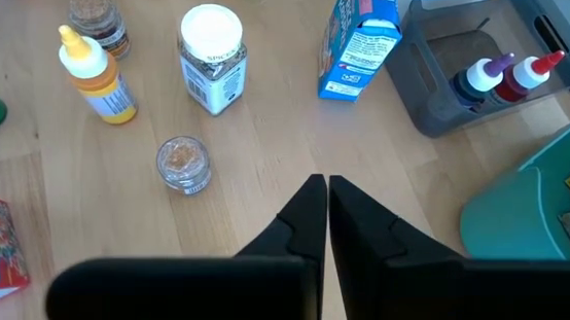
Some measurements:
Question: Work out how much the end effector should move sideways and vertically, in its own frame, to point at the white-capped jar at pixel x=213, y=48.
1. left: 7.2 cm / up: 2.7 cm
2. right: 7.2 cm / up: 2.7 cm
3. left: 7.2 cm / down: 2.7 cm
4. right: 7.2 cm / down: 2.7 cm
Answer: 1.

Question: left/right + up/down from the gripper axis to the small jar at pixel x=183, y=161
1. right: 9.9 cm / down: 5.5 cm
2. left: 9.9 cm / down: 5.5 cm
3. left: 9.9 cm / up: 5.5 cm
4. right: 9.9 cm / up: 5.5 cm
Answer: 2.

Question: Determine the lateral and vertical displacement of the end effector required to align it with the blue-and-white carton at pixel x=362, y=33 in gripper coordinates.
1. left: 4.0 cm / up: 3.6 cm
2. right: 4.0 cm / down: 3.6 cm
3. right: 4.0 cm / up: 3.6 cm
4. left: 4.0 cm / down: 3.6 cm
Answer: 3.

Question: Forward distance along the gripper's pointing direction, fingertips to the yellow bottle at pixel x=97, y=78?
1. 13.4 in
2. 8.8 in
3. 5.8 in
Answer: 3.

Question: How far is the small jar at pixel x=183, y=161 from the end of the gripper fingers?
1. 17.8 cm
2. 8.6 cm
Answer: 1.

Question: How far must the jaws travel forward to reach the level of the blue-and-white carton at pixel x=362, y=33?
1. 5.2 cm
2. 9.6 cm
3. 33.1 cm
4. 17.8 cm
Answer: 4.

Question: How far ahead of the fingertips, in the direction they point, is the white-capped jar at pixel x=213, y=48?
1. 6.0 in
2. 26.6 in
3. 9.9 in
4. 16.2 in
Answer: 1.

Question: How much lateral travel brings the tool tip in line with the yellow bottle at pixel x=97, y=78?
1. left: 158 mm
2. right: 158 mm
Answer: 1.

